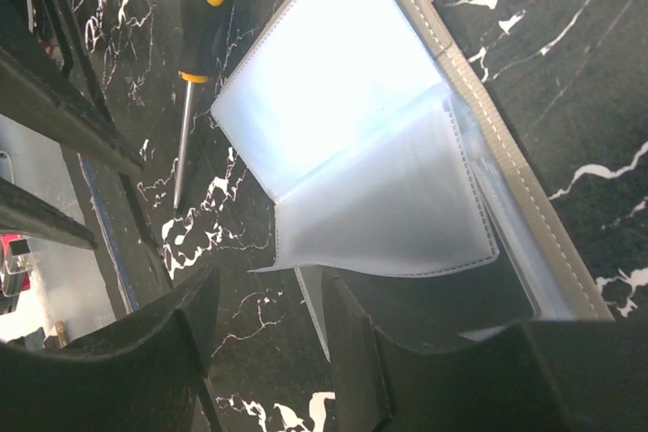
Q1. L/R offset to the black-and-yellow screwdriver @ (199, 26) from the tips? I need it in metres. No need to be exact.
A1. Looks like 0.03 m to the left.

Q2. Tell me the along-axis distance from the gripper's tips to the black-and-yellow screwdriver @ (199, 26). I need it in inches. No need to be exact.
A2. Something like 5 in.

